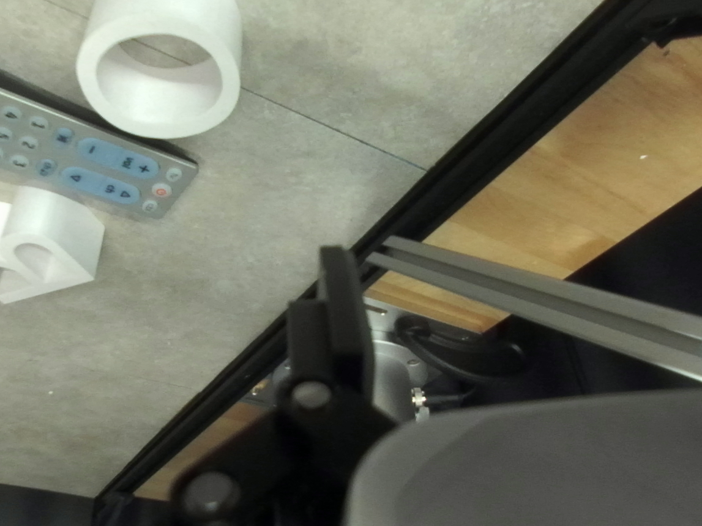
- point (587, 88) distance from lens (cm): 31.7
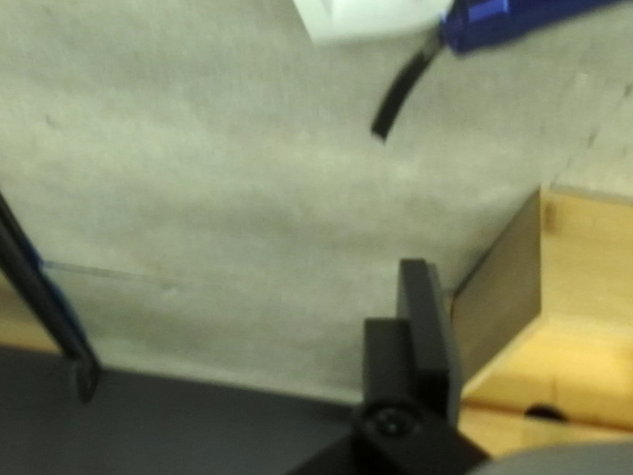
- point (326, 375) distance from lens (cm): 75.7
